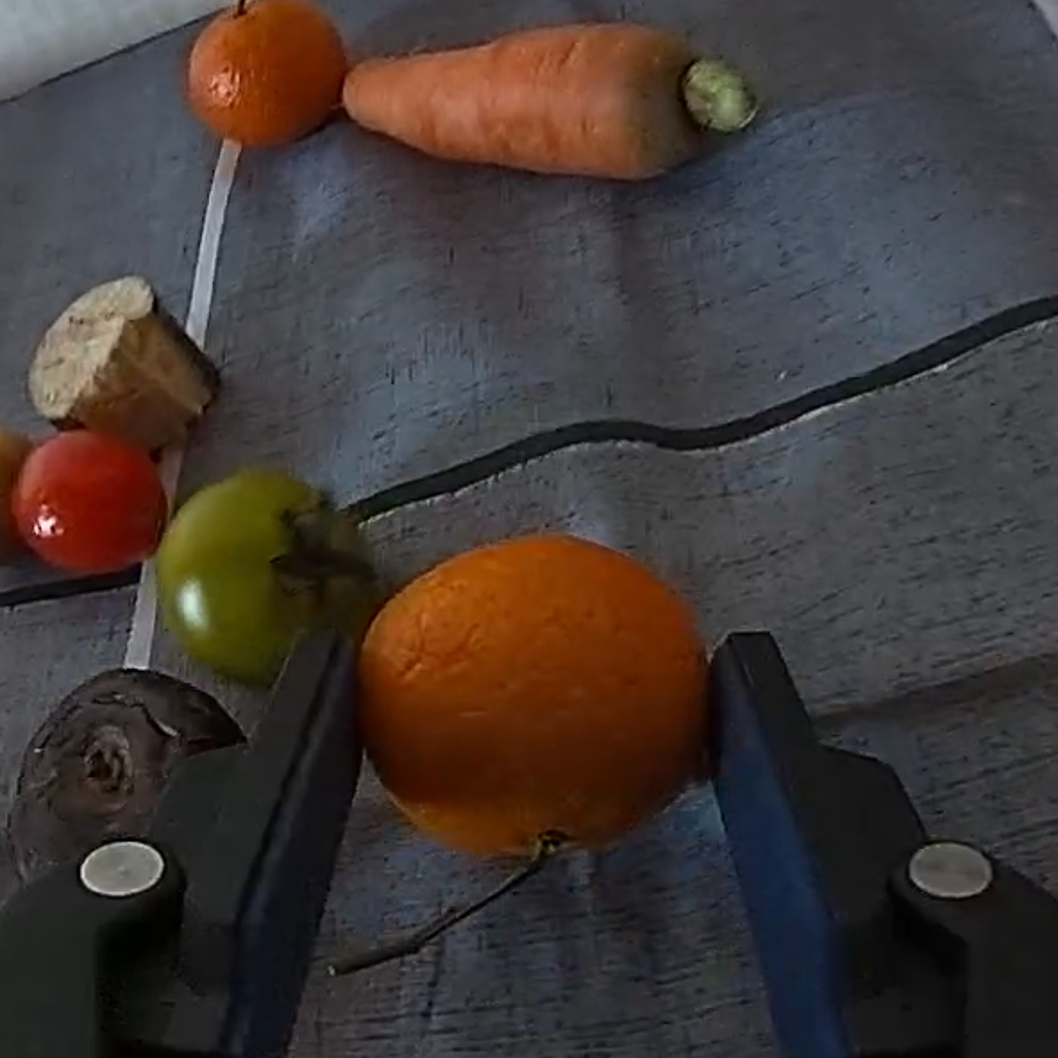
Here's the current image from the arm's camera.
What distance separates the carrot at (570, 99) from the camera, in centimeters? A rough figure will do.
Around 20 centimeters
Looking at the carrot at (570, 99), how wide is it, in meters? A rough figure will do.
Around 0.03 meters
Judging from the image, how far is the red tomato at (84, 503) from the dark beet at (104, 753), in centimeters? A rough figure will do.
Around 5 centimeters
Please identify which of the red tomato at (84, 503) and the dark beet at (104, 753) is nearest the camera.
The dark beet
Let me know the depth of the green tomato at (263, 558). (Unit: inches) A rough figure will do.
Around 6 inches
